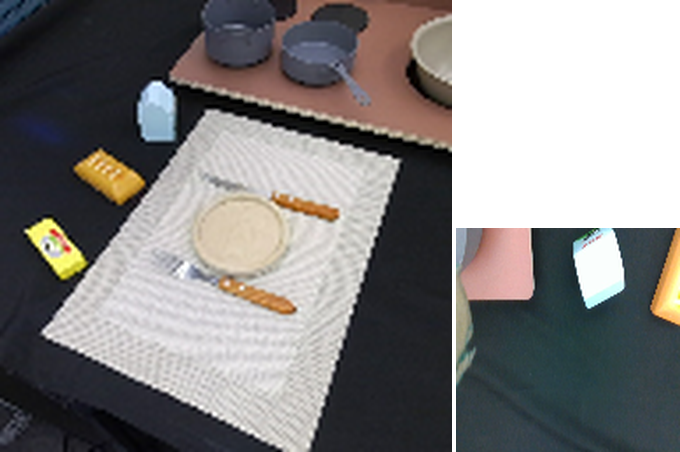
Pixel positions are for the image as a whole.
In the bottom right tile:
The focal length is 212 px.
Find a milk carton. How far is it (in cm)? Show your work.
Location: (598, 269)
Endpoints: (576, 272), (621, 262)
Size in the image = √((621 - 576)² + (272 - 262)²) = 46 px
Physical size ≈ 5.1 cm
Depth = focal length · physical size / size in the image = 212 · 5.1 / 46 = 23.5 cm
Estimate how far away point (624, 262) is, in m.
0.30
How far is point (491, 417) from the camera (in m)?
0.37
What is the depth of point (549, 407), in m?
0.37
